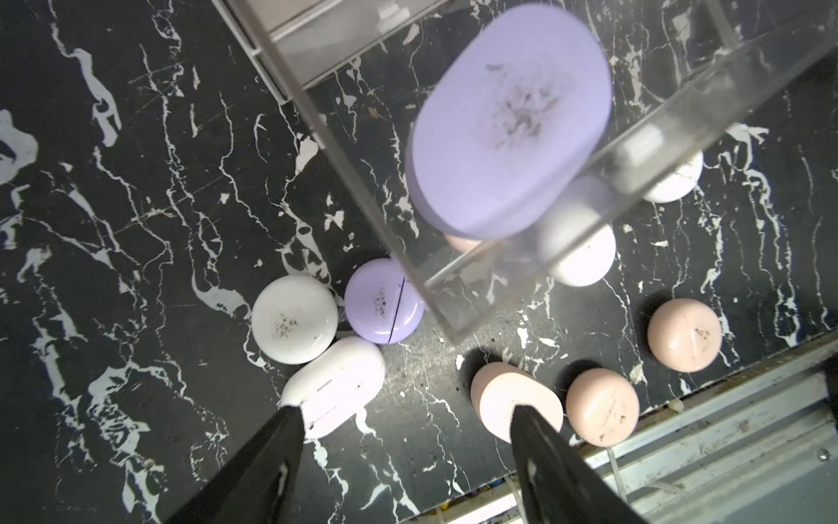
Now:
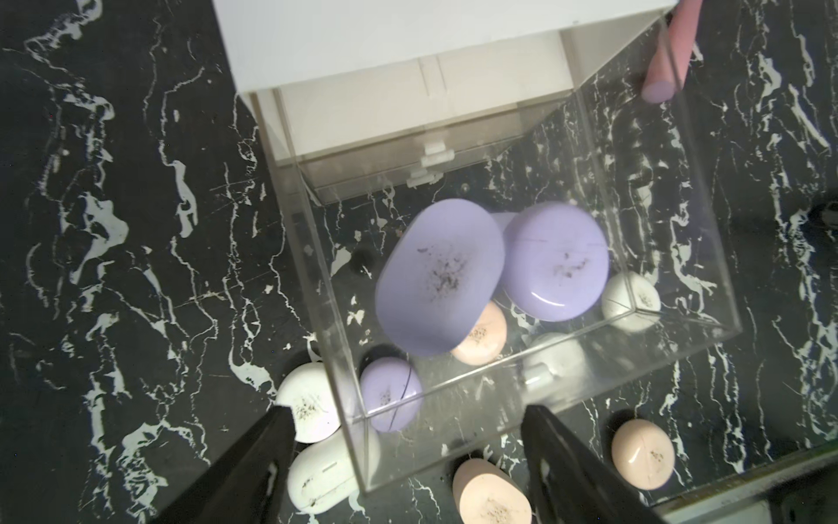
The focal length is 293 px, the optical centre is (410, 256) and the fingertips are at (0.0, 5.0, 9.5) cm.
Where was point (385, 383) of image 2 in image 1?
[377, 285]
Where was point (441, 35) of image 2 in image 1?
out of view
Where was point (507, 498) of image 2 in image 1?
[534, 398]
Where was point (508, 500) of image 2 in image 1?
[534, 399]
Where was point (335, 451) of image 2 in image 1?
[330, 367]
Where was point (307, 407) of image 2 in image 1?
[288, 322]
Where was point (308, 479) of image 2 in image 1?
[302, 401]
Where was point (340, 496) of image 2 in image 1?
[343, 415]
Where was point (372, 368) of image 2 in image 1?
[360, 272]
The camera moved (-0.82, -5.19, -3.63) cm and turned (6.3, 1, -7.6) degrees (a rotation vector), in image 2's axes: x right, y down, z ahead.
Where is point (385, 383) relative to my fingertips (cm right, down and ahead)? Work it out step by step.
Same point in image 1: (377, 285)
Lens distortion: small, but non-square pixels can throw off triangulation
Depth by eye ~ 20.9 cm
Right of the camera ~ -1.7 cm
Down from the camera ~ 8.5 cm
Offset = (right, down, depth) - fingertips = (-1.7, 8.5, 20.9) - (0.0, 5.0, 9.5) = (-1.7, 3.5, 11.4) cm
Between the fingers? no
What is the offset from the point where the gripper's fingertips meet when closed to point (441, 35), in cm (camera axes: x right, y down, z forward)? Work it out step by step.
Same point in image 1: out of view, so can't triangulate
Depth by eye ~ 9.5 cm
Right of the camera ~ 1.0 cm
Down from the camera ~ -6.7 cm
Offset = (right, down, depth) - fingertips = (1.0, -6.7, 9.5) - (0.0, 5.0, 9.5) = (1.0, -11.7, 0.0) cm
Between the fingers? no
